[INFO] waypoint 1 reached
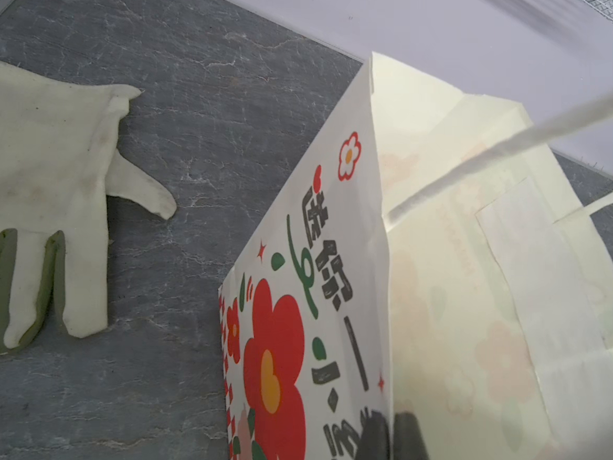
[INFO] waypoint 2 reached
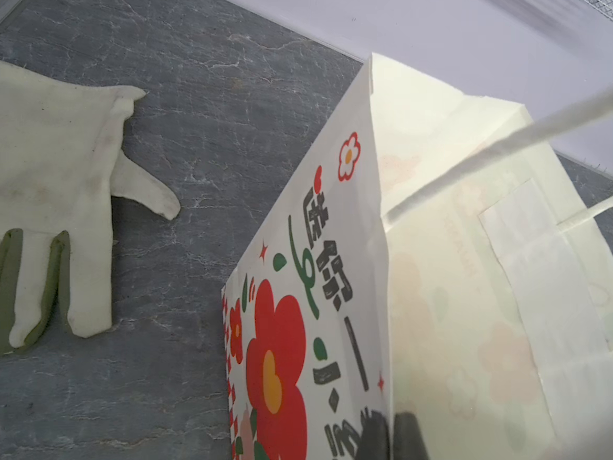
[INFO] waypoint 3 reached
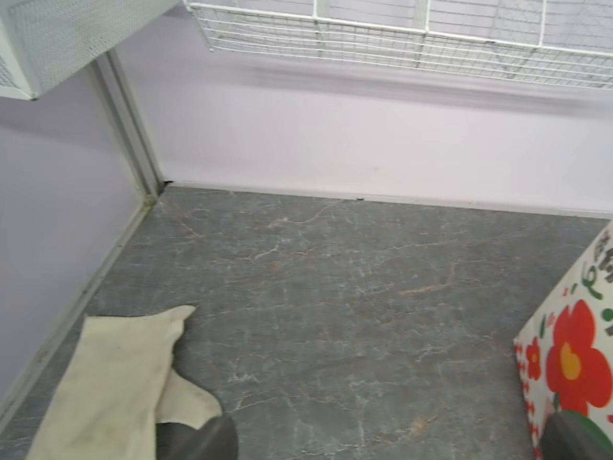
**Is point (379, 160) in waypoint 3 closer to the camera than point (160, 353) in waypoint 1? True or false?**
false

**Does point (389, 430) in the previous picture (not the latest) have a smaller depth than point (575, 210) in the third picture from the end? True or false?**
true

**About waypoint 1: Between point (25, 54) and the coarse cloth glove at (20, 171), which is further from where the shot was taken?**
point (25, 54)

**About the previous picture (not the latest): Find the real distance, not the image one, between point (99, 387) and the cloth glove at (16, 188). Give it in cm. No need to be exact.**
18

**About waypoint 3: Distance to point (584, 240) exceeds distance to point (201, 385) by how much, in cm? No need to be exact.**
11

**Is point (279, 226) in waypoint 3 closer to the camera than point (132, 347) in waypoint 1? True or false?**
false

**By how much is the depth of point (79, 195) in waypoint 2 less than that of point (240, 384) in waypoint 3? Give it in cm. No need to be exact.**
7

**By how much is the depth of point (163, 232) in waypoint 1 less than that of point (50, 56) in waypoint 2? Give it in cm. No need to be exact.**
6

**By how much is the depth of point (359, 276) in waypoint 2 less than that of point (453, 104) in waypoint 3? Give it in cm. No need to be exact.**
43

